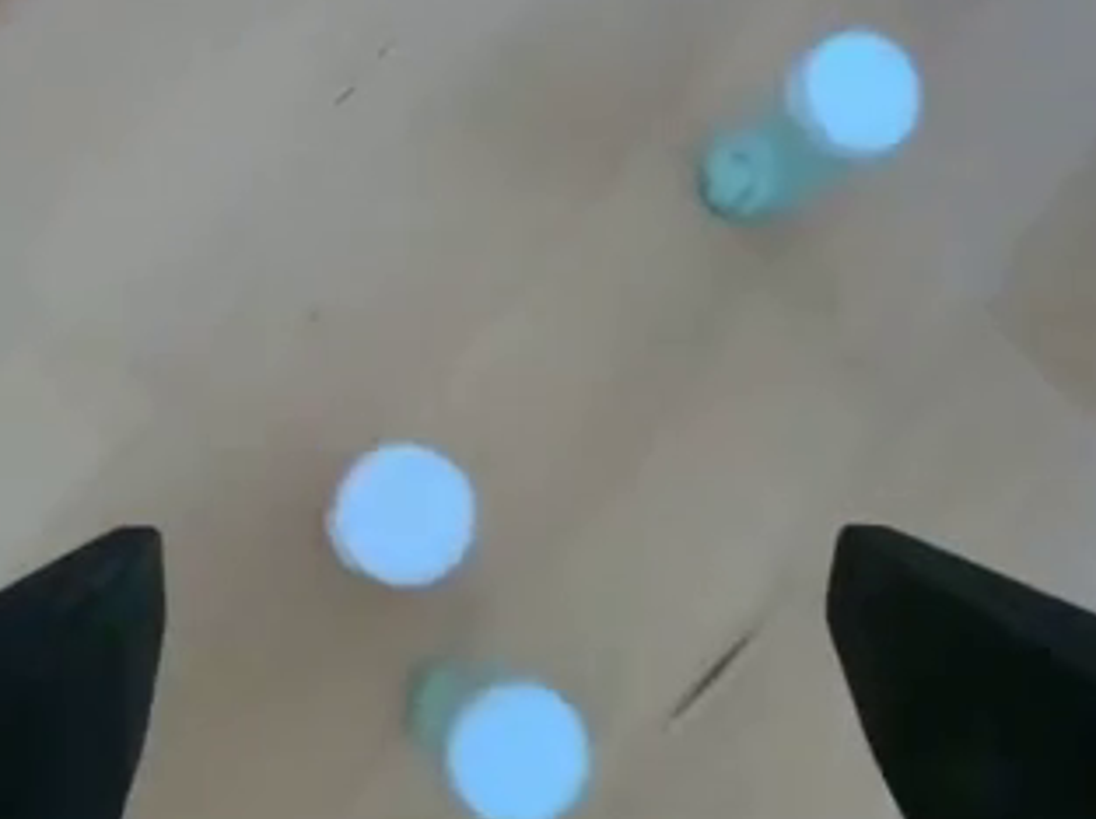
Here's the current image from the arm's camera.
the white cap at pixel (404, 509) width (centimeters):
2.7
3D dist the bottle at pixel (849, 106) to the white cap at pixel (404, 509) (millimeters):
127
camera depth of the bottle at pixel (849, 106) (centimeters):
23.7
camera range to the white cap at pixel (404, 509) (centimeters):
21.3
